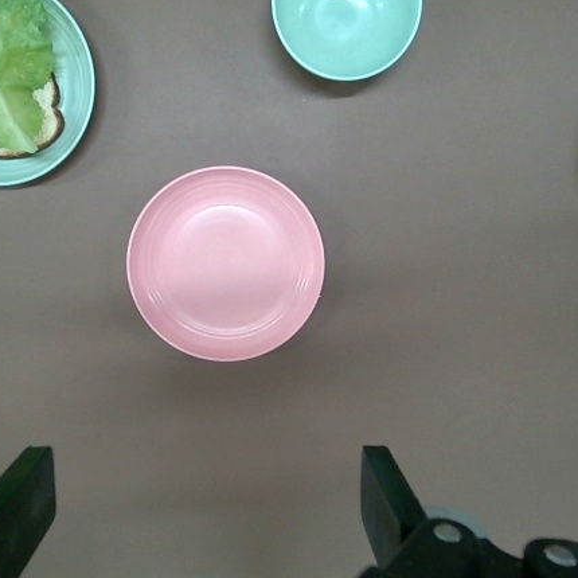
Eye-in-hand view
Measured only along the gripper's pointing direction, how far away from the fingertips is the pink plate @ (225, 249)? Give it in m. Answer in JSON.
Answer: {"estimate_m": 0.383}
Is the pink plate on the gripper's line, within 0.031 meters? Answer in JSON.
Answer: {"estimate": false}
